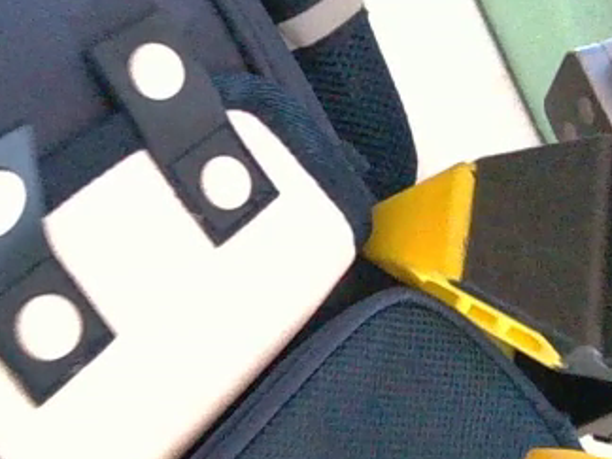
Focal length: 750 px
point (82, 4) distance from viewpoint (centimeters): 16.7
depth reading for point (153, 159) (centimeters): 16.4
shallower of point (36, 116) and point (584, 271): point (36, 116)
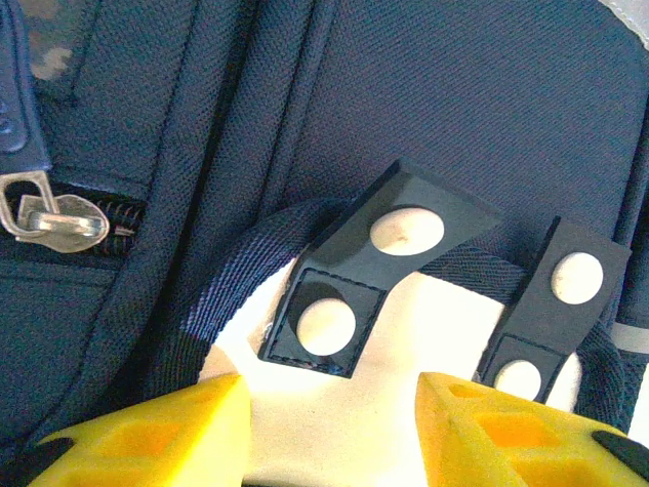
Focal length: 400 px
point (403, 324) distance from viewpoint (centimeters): 10.0
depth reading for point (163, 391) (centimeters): 8.1
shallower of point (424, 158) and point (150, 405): point (150, 405)
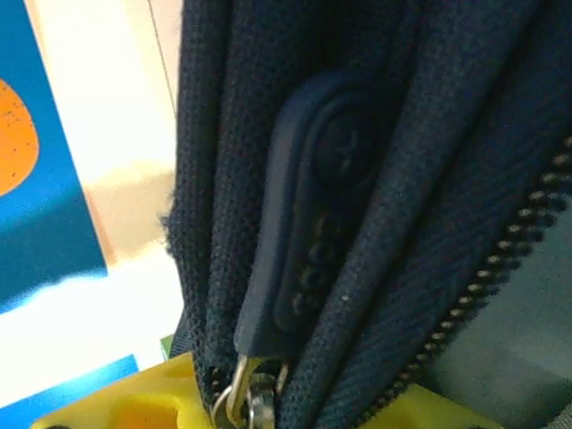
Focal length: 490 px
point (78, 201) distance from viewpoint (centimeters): 60.2
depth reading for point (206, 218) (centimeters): 6.1
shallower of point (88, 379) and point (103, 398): point (103, 398)
